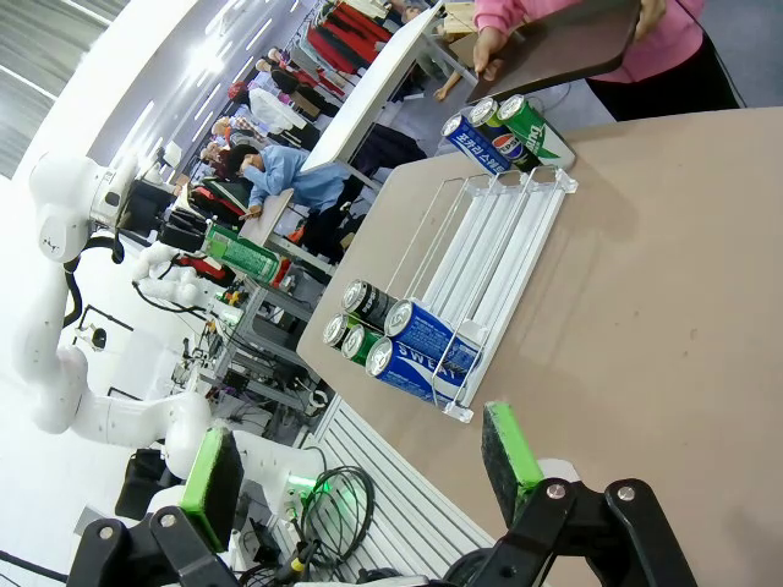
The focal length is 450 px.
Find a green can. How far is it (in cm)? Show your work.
Location: (357, 345)
Opposite edges: (351, 359), (368, 328)
Size in the image = sqrt((368 - 351)^2 + (359 - 328)^2) = 35 px
True size ≈ 4.8 cm
Depth = focal length * true size / size in the image = 450 * 4.8 / 35 = 61.7 cm
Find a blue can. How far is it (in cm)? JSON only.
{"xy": [398, 366], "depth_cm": 53.4}
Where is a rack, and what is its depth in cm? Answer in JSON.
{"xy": [471, 275], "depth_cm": 70.2}
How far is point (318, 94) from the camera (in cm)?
499.5
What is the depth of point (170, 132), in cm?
483.4
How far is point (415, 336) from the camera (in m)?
0.538
